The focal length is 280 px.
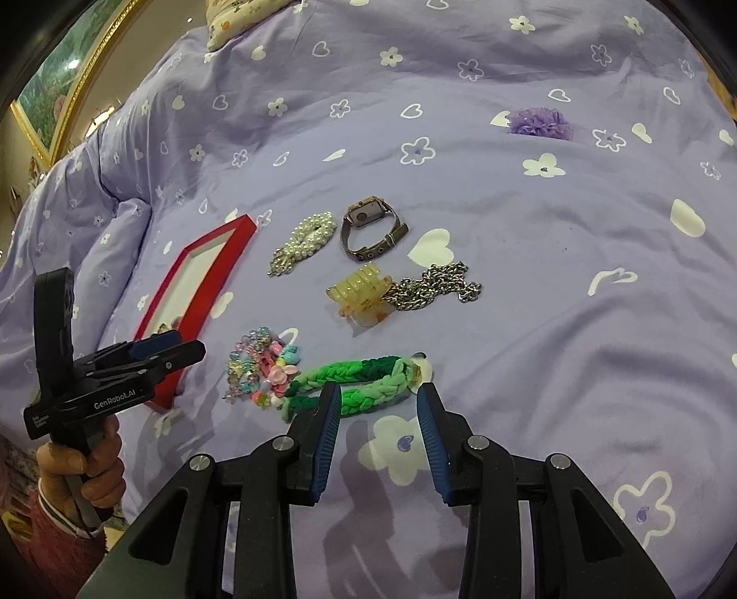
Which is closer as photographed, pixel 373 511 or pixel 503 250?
pixel 373 511

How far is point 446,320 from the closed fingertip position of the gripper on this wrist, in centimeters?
7.1

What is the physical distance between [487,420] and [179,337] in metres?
0.275

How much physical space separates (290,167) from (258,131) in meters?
0.181

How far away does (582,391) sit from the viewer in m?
0.110

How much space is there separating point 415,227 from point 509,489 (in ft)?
0.697

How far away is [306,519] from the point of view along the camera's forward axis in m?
0.125

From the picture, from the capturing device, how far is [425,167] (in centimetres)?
27.0

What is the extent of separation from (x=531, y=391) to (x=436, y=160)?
0.255 meters

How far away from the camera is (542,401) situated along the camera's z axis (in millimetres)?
116

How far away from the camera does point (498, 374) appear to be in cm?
12.4

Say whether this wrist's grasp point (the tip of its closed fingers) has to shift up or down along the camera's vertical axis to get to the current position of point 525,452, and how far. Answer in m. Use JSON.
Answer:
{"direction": "down", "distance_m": 0.027}

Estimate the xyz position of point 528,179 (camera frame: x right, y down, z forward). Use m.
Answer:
(0.138, -0.123, 0.207)

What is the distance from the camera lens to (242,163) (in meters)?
0.496

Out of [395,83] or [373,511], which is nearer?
[373,511]

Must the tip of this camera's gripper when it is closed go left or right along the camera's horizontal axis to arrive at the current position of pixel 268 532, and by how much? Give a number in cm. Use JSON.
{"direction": "left", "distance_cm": 2.4}

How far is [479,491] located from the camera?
0.060m

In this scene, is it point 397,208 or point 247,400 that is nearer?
point 247,400

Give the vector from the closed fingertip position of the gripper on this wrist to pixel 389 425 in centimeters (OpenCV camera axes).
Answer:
(0.6, 1.6, 0.1)

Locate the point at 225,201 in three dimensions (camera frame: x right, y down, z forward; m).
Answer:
(-0.305, -0.236, 0.492)

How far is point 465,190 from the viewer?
0.230 m

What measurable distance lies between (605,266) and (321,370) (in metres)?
0.202

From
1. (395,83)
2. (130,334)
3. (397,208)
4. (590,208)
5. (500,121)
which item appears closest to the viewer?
(590,208)

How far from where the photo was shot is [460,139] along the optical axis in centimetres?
26.4

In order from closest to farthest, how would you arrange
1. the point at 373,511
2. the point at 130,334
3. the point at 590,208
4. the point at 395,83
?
the point at 373,511
the point at 590,208
the point at 395,83
the point at 130,334

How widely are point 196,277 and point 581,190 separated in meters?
0.515

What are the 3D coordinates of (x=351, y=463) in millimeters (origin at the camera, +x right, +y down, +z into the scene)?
(-11, 73, 128)
